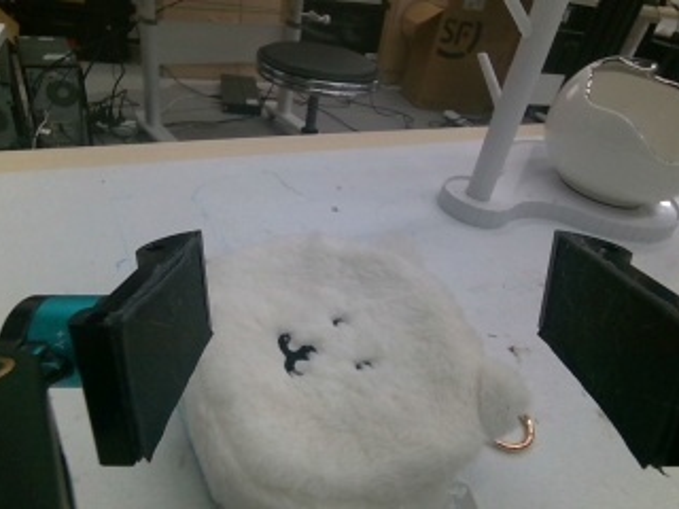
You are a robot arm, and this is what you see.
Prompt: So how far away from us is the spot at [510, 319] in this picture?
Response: The spot at [510, 319] has a depth from the camera of 0.272 metres.

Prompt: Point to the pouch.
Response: [342, 372]

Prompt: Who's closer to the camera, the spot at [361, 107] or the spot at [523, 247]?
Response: Between the spot at [361, 107] and the spot at [523, 247], the one that comes first in depth is the spot at [523, 247].

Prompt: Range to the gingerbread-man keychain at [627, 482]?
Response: This photo doesn't show any gingerbread-man keychain.

